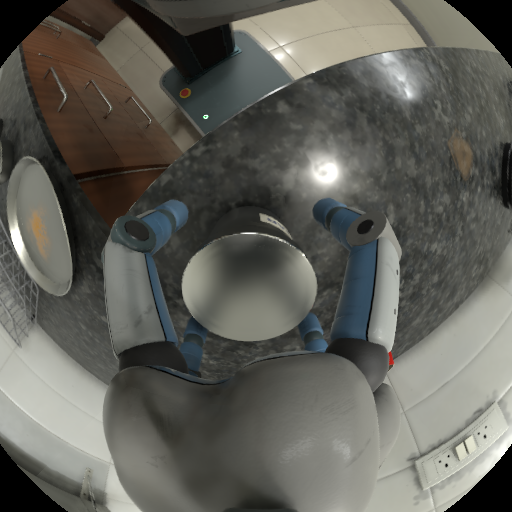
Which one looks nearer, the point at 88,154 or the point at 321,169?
the point at 321,169

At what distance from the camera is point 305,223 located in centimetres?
20.0

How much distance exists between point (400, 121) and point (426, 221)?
0.478 ft

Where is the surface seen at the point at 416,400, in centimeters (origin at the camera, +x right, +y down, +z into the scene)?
(37.4, 33.7, 23.9)

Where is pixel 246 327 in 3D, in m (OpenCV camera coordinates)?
(-0.007, 0.054, 0.138)

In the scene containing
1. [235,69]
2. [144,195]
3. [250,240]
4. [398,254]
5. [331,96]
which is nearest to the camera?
[398,254]

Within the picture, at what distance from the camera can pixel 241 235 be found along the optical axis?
0.346ft

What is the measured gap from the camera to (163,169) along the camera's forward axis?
1.820 feet

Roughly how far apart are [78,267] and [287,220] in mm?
327

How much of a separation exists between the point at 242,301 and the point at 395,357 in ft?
1.648

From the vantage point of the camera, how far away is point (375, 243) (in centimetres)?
6.3

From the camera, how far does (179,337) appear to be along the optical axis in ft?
0.914

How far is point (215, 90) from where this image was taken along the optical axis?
21.43 inches

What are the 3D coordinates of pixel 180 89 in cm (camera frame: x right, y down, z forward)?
(-30.8, -67.8, 52.7)

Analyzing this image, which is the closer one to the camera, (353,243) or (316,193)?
(353,243)

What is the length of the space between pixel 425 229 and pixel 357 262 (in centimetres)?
26.0

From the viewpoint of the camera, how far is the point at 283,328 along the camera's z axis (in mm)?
140

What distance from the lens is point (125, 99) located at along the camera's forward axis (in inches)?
18.74

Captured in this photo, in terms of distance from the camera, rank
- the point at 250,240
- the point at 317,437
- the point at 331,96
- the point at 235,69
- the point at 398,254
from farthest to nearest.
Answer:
the point at 235,69 > the point at 331,96 > the point at 250,240 > the point at 398,254 > the point at 317,437

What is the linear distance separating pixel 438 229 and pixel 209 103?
0.817 m

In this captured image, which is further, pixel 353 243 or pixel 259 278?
pixel 259 278

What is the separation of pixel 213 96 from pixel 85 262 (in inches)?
28.76

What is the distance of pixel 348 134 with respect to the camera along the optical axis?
155 mm
